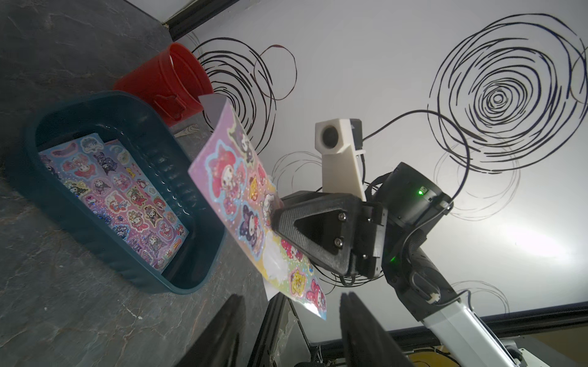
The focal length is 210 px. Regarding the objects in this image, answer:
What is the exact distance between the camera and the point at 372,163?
548mm

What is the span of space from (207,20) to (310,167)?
0.445 metres

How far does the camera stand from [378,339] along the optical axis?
0.211 feet

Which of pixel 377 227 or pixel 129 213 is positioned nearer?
pixel 377 227

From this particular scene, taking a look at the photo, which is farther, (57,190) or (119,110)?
(119,110)

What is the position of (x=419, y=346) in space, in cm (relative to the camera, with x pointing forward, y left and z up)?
(62.2, -38.7, -45.6)

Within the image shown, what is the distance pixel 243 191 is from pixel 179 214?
0.309 m

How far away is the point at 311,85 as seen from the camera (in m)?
0.530

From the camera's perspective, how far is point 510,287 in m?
0.560

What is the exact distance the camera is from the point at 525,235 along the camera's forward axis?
0.522 meters

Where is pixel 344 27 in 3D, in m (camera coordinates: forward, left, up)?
(0.486, -0.126, 0.352)

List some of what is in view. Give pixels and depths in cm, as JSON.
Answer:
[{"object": "dark teal storage box", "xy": [104, 234], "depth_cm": 19.9}, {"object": "red cup", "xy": [166, 83], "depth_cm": 29.5}]

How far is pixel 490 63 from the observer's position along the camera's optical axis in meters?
0.455

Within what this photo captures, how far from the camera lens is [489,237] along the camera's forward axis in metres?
0.540

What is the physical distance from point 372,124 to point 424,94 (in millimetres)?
129

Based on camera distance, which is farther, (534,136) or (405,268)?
(534,136)

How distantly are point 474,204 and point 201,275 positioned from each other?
0.647 meters

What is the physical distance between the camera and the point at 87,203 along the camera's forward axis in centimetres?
23.5
